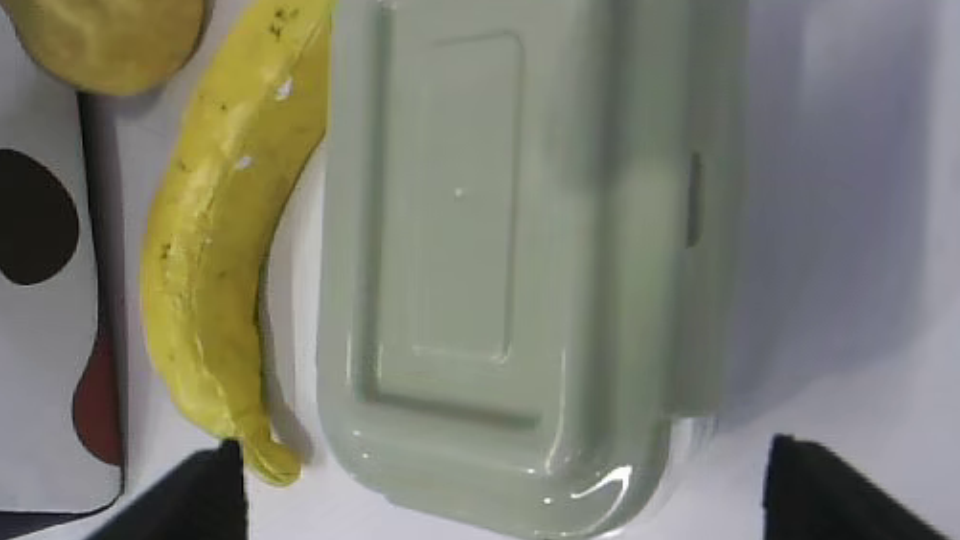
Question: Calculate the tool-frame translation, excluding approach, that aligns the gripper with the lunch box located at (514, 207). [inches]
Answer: 0.2 to the right, then 0.4 up

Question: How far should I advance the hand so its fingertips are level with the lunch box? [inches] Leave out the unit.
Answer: 3.4

